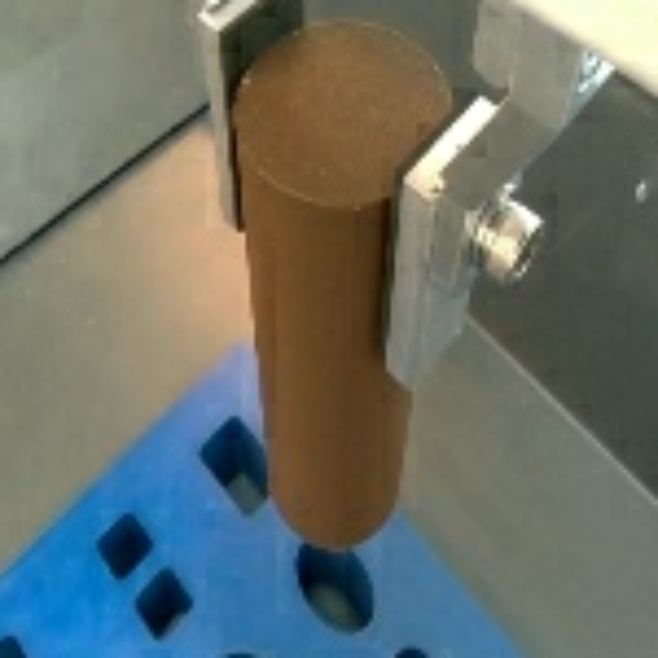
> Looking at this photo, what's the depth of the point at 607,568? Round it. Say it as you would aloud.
Forty centimetres
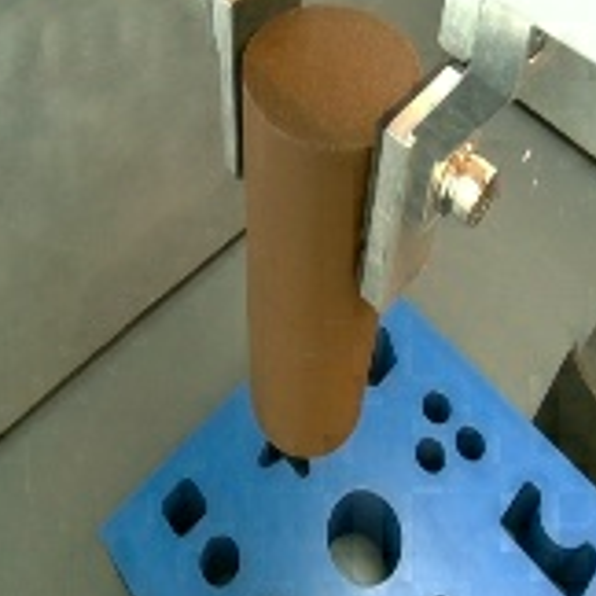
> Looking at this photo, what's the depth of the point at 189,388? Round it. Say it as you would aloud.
Forty-three centimetres
